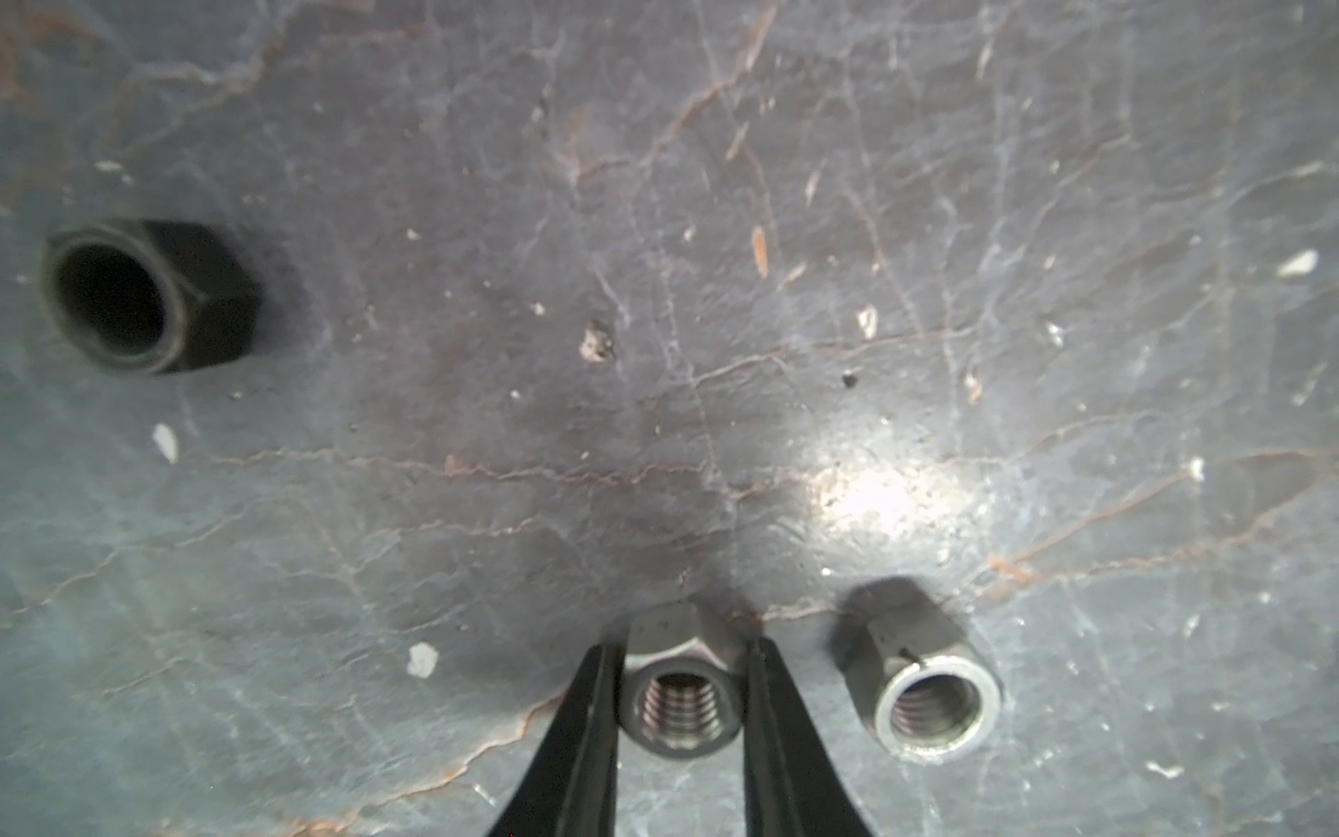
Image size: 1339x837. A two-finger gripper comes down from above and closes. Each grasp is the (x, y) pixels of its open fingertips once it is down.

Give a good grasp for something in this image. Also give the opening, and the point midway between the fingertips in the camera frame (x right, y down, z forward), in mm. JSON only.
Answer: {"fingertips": [[804, 721], [1018, 611]], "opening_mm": 47, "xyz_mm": [46, 50, 94]}

